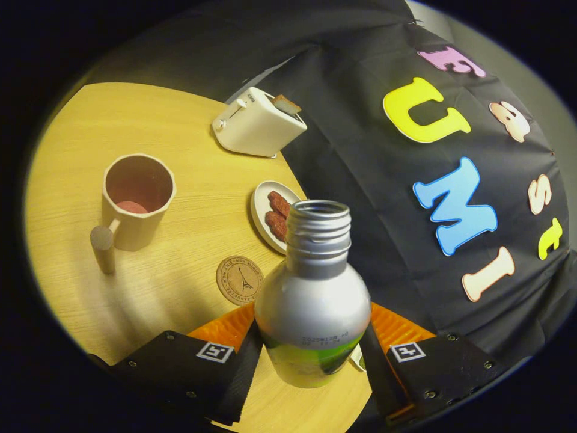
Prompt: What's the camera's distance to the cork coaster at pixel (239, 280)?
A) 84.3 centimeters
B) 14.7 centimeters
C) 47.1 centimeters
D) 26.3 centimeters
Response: D)

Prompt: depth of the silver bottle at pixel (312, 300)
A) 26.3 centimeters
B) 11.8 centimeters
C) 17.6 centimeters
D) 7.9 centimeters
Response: D)

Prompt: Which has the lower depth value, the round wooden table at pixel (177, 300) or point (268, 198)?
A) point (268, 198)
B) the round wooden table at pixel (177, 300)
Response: B)

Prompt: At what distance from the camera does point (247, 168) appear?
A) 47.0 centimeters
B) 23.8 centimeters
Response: A)

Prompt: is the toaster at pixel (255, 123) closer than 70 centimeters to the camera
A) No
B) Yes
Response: B)

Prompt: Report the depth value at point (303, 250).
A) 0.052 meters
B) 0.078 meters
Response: B)

